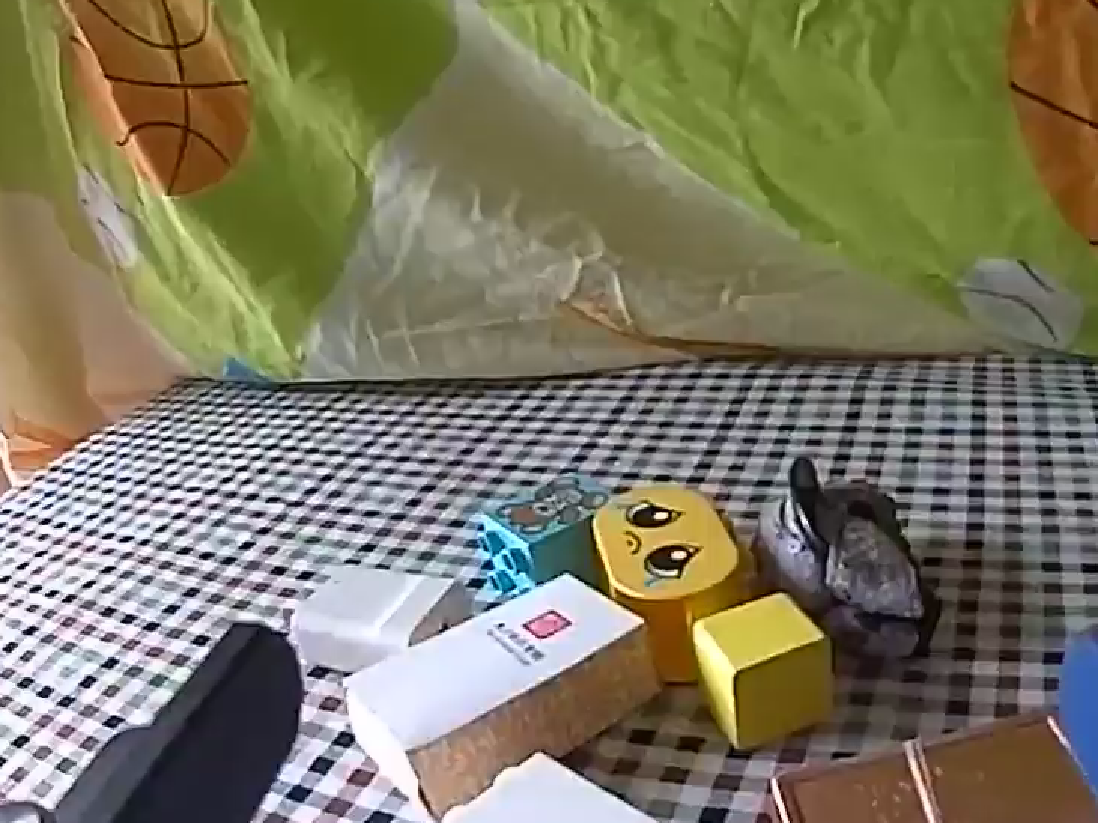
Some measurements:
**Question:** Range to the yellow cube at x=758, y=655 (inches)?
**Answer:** 8.9 in.

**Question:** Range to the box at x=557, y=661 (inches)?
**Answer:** 9.2 in.

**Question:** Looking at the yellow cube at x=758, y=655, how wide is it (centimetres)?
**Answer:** 3.5 cm.

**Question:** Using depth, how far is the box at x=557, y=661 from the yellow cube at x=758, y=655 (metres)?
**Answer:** 0.053 m.

